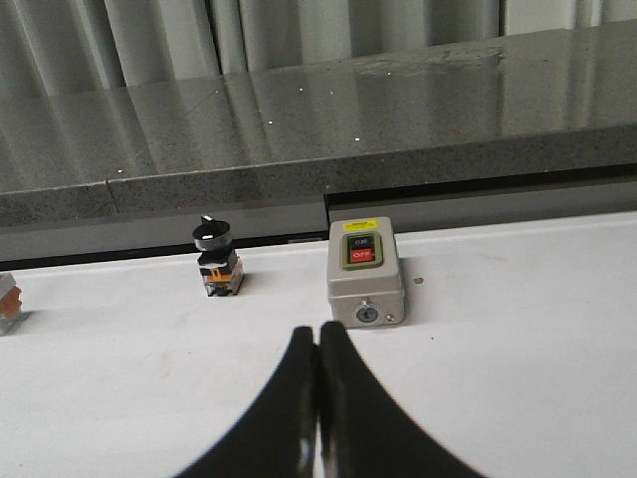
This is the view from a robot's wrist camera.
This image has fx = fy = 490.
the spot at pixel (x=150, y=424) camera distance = 13.3 in
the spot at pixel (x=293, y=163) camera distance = 19.1 in
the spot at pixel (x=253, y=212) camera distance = 20.7 in
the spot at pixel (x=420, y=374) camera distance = 13.4 in
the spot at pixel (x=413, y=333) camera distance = 15.0 in
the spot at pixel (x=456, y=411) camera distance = 12.2 in
